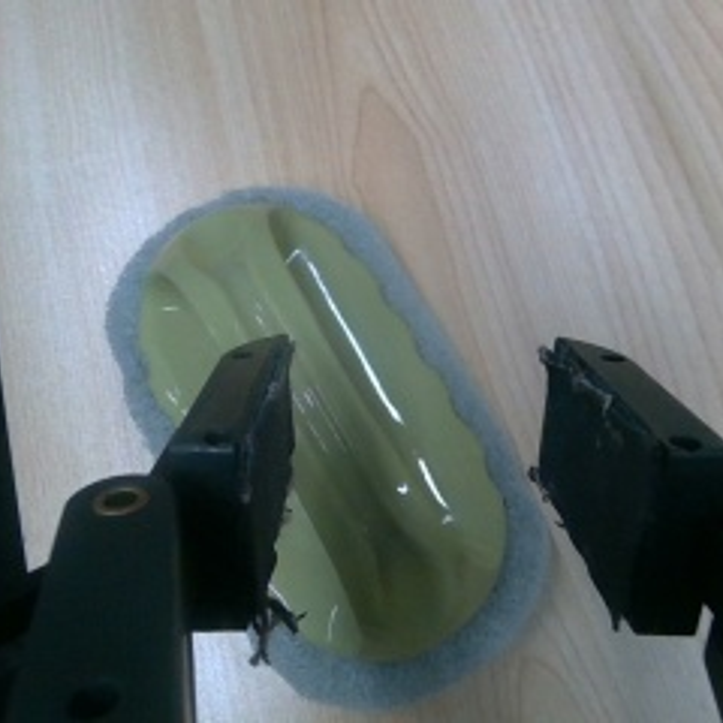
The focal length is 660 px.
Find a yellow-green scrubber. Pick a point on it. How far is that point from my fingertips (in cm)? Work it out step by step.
Where the fingertips would meet: pixel (406, 399), depth ≈ 11.2 cm
Yellow-green scrubber: pixel (411, 567), depth ≈ 14.6 cm
Ahead = object depth - fingertip depth = 14.6 - 11.2 = 3.4 cm
Right of the fingertips ≈ 0.4 cm
Down from the fingertips ≈ 4.0 cm
Distance = √(ahead² + right² + down²) = √(3.4² + 0.4² + 4.0²) = 5.3 cm
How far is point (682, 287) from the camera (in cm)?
19.4
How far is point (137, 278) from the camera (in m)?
0.171
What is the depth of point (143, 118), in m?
0.207
